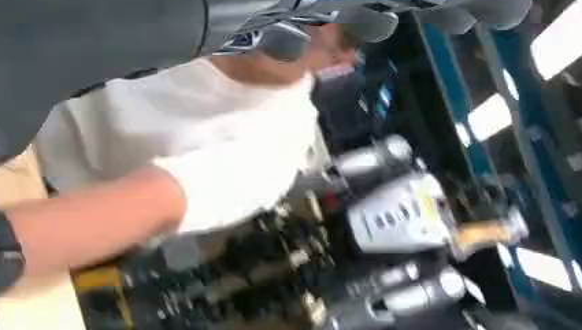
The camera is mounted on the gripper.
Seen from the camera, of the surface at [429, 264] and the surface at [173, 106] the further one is the surface at [429, 264].
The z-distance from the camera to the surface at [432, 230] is 7.0 feet.
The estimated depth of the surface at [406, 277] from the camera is 7.2 feet.
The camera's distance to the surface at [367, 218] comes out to 7.3 feet.
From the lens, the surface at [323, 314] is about 7.9 feet away.
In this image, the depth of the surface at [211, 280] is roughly 9.3 feet.
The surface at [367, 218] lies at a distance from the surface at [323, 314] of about 1.5 feet.
